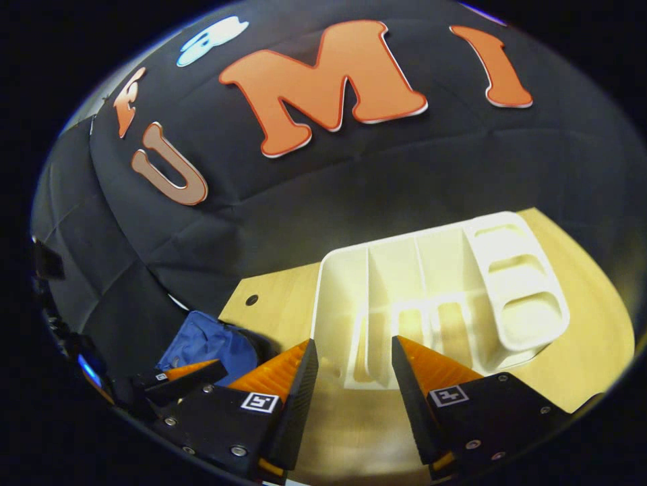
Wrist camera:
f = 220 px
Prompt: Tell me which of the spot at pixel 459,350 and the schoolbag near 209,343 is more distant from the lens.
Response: The schoolbag near 209,343, it's more distant.

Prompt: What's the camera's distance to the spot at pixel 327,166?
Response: Estimated at 0.436 meters.

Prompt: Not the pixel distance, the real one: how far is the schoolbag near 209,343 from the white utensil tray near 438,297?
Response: roughly 0.517 meters

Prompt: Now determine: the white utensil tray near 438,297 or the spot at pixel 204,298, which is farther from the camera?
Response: The spot at pixel 204,298.

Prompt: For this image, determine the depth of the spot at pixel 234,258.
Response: Roughly 0.681 meters.

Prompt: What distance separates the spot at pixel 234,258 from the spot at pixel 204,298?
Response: My estimate is 0.259 meters.

